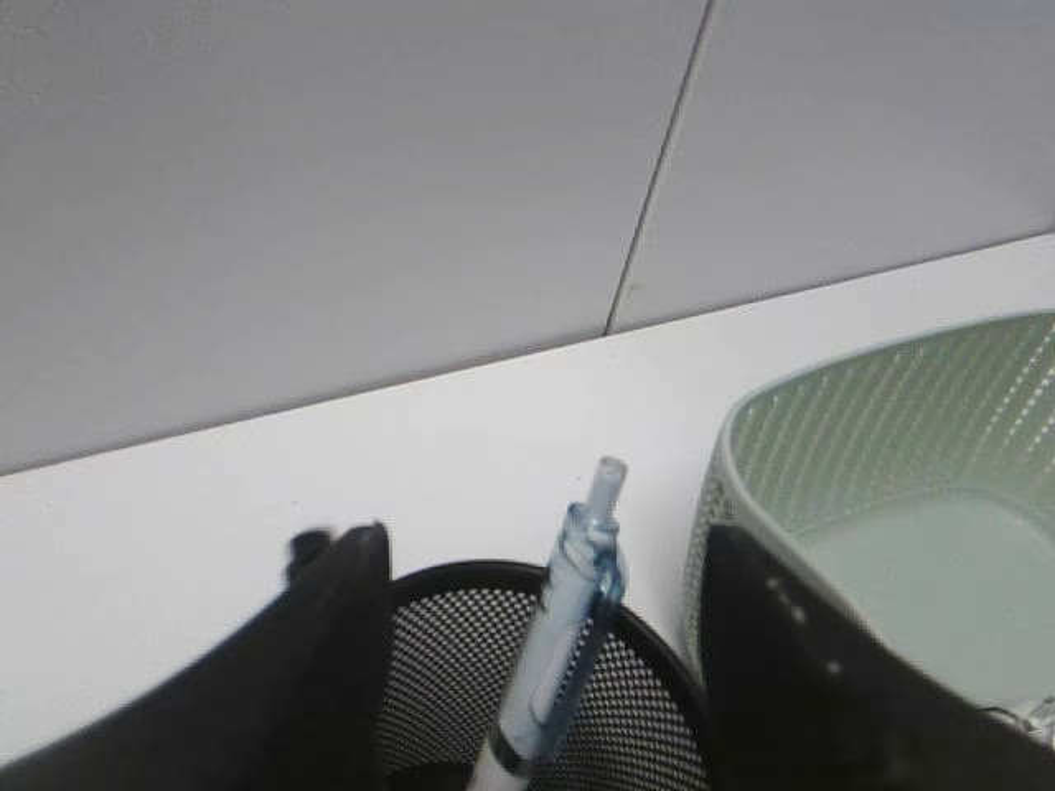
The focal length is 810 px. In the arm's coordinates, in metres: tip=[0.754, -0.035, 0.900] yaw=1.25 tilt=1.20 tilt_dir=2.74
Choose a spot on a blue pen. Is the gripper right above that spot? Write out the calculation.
Blue pen: pixel (569, 653)
Where the gripper would land: (488, 755)
Offset right in the picture ≈ 0.013 m
Offset up in the picture ≈ 0.014 m
Picture right, in the arm's axes = (cos(yaw), sin(yaw)) = (cos(1.25), sin(1.25)) = (0.315, 0.949)
Picture up, in the arm's axes = (-sin(yaw), cos(yaw)) = (-0.949, 0.315)
Move = offset right × picture right + offset up × picture up = 0.013 × (0.315, 0.949) + 0.014 × (-0.949, 0.315) = (-0.009, 0.017) m
Target = tip + move = (0.754, -0.035) + (-0.009, 0.017) = (0.745, -0.018) m
Length of the move = √((-0.009)² + 0.017²) = 0.019 m
Lined up (within 0.02 m)? 0.019 < 0.02, so yes
